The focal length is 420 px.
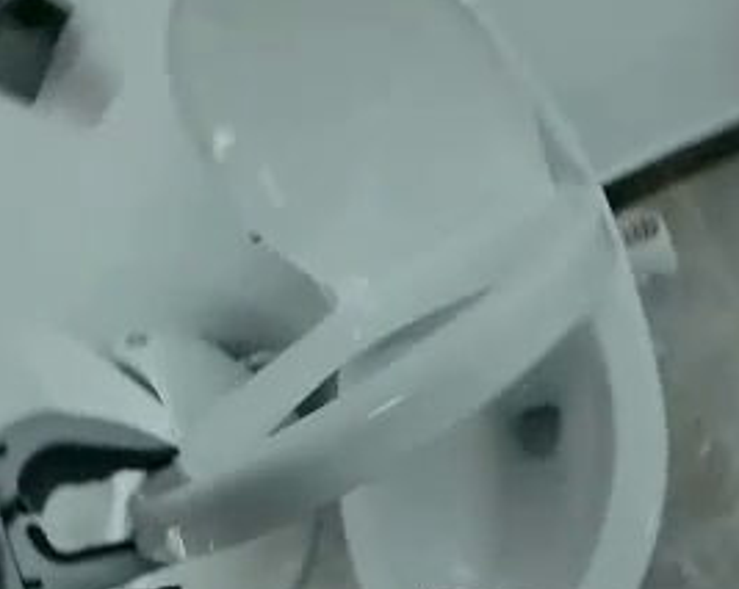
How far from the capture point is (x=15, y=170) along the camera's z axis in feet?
2.528

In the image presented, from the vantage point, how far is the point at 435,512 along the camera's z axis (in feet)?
1.401

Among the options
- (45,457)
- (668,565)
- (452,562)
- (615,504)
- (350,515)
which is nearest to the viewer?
(45,457)

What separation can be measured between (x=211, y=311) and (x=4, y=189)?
0.636 metres

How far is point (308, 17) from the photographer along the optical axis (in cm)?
40.4

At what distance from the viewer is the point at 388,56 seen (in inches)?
16.49

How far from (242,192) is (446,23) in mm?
299

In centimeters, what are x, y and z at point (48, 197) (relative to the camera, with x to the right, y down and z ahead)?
(-74.4, -26.8, 83.4)

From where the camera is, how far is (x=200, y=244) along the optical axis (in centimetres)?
97.4

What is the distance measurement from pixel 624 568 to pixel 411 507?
23.7 centimetres

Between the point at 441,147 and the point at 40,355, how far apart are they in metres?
0.879

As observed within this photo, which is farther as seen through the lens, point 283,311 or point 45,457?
point 283,311

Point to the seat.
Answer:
(386, 371)

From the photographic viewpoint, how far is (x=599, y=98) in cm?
71.9

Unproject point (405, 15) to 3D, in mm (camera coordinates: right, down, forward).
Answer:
(40, -273, 391)

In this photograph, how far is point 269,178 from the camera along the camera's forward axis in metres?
0.516

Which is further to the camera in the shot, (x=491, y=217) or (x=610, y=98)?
(x=610, y=98)

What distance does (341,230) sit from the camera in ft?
1.814
